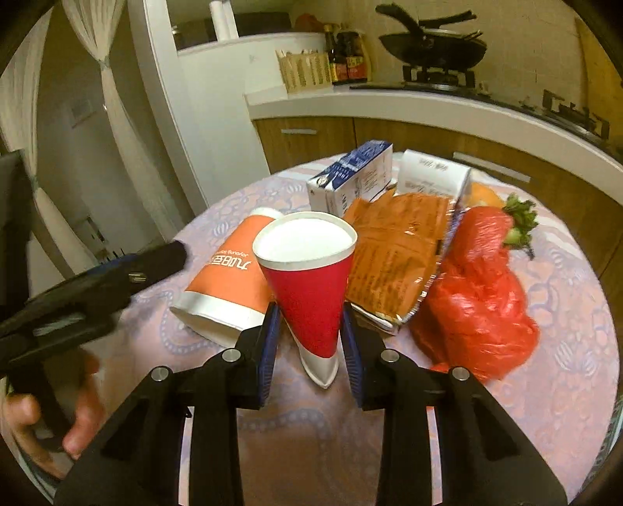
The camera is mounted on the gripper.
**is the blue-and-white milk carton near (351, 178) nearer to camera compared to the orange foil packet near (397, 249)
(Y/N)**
N

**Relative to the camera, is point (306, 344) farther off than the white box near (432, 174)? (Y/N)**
N

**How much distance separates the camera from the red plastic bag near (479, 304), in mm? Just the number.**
108

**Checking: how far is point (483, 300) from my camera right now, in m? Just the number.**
0.12

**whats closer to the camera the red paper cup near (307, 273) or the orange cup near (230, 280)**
red paper cup

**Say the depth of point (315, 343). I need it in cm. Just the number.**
12

